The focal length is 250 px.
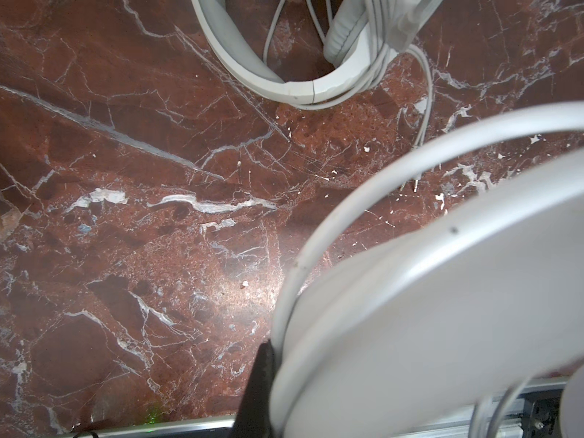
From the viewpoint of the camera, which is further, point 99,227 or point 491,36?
point 491,36

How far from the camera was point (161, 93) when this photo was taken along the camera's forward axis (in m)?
0.22

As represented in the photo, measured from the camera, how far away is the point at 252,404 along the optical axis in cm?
6.3

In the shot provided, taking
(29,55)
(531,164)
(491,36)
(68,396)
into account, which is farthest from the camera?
(531,164)

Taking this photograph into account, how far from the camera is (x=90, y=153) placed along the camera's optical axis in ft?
0.72

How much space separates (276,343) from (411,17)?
20.7 cm

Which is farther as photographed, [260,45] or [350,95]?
[260,45]

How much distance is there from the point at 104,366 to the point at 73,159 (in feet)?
0.65

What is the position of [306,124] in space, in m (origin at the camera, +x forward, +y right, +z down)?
(0.255, 0.014, -0.091)

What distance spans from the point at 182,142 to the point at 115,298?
0.16m

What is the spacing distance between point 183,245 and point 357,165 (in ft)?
0.66

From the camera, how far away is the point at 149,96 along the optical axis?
0.729ft

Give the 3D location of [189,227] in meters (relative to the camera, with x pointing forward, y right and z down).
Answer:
(0.246, -0.105, 0.009)

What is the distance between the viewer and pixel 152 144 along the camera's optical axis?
0.23m

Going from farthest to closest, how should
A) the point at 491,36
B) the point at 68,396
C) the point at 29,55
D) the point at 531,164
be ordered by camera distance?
the point at 531,164
the point at 491,36
the point at 68,396
the point at 29,55

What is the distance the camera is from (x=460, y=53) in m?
0.28

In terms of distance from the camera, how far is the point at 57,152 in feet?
0.70

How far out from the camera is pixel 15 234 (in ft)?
0.71

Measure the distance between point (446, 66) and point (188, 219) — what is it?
0.32 metres

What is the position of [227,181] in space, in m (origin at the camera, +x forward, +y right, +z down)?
(0.247, -0.066, -0.035)

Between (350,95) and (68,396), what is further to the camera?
(68,396)

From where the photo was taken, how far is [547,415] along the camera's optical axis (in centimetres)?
36.2

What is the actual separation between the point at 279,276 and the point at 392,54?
21.6 cm
